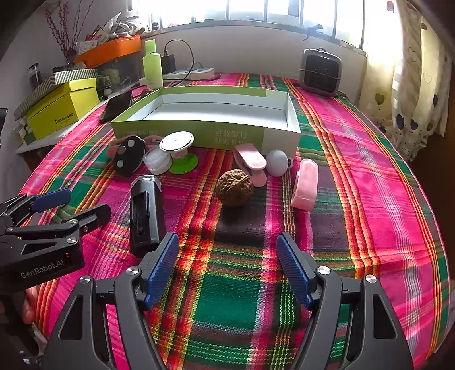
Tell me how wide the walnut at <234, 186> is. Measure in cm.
That'd be about 2.8 centimeters.
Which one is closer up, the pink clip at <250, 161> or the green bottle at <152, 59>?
Going with the pink clip.
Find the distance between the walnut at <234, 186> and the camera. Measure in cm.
Estimated at 12.9 centimeters.
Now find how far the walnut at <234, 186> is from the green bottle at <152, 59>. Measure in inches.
My estimate is 17.5 inches.
